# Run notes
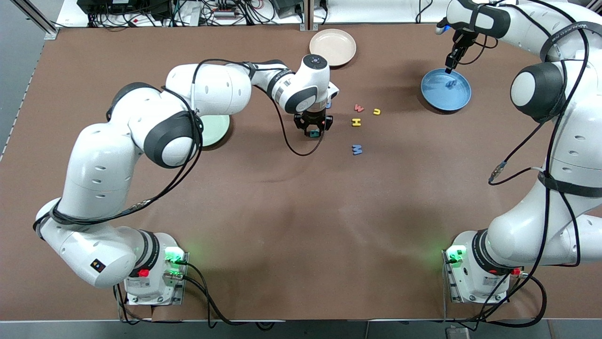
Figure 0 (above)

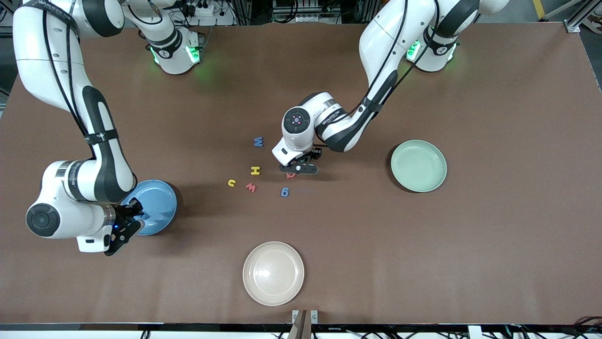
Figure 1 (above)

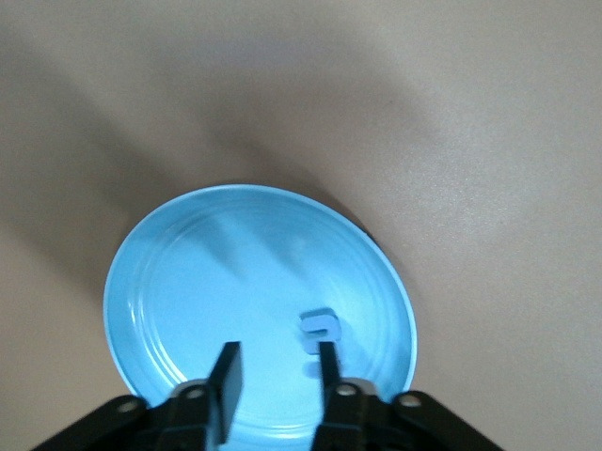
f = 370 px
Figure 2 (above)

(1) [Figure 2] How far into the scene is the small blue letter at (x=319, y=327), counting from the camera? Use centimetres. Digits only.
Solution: 23.5
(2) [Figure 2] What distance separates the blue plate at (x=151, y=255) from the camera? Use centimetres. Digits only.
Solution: 23.2
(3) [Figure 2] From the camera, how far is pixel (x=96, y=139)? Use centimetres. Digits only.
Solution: 22.7
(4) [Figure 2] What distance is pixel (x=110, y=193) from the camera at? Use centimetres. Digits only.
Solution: 23.6
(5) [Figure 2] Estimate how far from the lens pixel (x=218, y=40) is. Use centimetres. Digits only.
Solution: 20.2
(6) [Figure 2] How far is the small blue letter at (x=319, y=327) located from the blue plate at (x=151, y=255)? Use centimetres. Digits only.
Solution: 11.7
